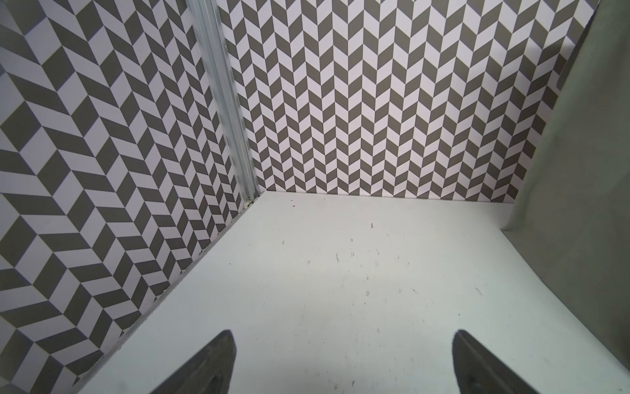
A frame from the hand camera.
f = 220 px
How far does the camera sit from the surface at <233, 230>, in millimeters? 383 mm
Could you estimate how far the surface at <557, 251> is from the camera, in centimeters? 26.4 cm
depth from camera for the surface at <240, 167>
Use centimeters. 48.7 cm
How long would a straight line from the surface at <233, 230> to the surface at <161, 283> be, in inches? 5.0 in
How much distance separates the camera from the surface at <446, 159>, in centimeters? 44.6 cm
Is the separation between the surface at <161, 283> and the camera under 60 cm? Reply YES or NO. YES
